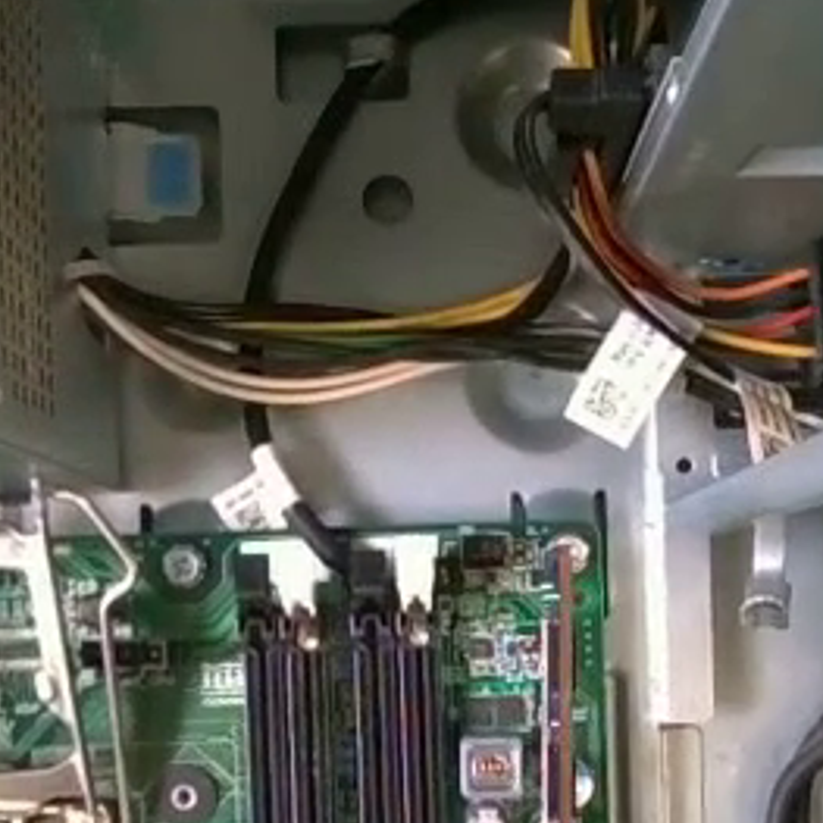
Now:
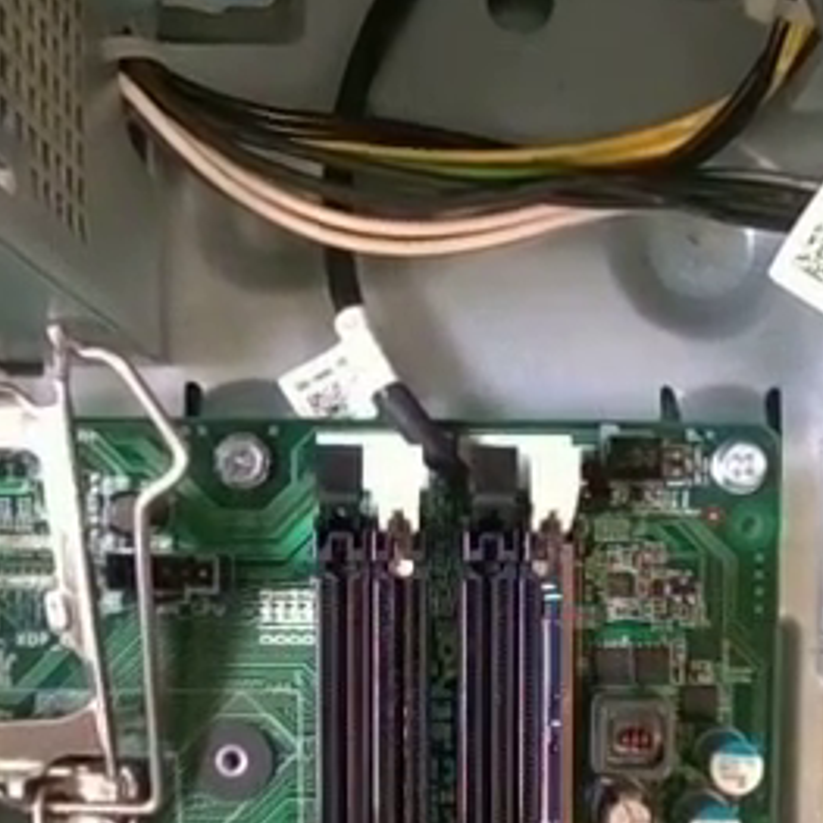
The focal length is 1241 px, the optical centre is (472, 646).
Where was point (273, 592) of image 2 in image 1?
[212, 665]
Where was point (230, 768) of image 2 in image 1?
[182, 803]
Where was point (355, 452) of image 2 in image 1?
[262, 558]
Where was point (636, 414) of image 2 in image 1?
[490, 516]
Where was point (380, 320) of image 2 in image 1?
[286, 453]
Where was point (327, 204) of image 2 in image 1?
[242, 370]
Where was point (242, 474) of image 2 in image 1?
[184, 575]
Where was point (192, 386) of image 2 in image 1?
[145, 507]
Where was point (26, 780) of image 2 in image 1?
[25, 818]
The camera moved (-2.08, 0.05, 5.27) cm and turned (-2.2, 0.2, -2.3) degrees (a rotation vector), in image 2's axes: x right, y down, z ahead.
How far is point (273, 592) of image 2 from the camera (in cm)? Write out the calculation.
In image 1: (212, 665)
Lens distortion: small
Corrected for the turn = (212, 665) rotated by (2.2, -0.2, 2.3) degrees = (208, 607)
Disparity in x = 208 − 273 = -65 px
Pixels from centre = 208 − 472 = -264 px
Depth = (focal length × move right − pixels from centre × move ahead) ÷ disparity = (1241 × (-2.08) − (-264) × 5.27) ÷ (-65) = (-2581.28 − (-1391.28)) ÷ (-65) = -1190 ÷ (-65) = 18.3 cm
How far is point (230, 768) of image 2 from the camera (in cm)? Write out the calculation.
In image 1: (182, 803)
Lens distortion: small
Corrected for the turn = (182, 803) rotated by (2.2, -0.2, 2.3) degrees = (173, 743)
Disparity in x = 173 − 230 = -57 px
Pixels from centre = 173 − 472 = -299 px
Depth = (focal length × move right − pixels from centre × move ahead) ÷ disparity = (1241 × (-2.08) − (-299) × 5.27) ÷ (-57) = (-2581.28 − (-1575.73)) ÷ (-57) = -1005.55 ÷ (-57) = 17.6 cm
